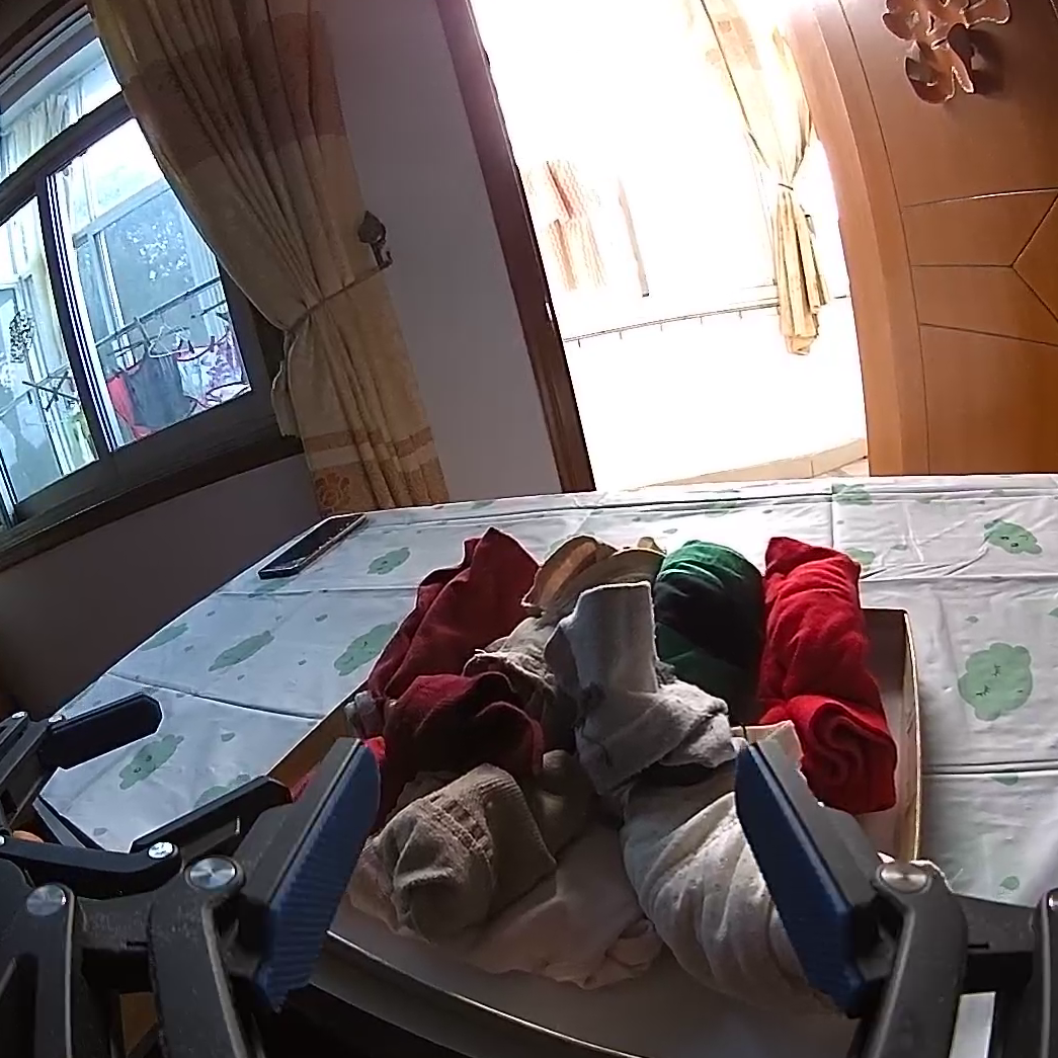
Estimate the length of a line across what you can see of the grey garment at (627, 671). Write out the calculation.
Real size: about 7.0 cm
Edges: (594, 587), (667, 771)
Size in the image = sqrt((667 - 594)^2 + (771 - 587)^2) = 198 px
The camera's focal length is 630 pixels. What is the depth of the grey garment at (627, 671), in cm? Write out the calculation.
Distance from the camera = focal length * real size / size in the image = 630 * 7.0 / 198 = 22.3 cm
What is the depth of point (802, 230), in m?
2.301
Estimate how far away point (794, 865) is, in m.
0.088
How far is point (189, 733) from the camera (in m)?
0.416
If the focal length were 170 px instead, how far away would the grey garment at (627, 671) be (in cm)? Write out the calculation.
Distance from the camera = focal length * real size / size in the image = 170 * 7.0 / 198 = 6.0 cm
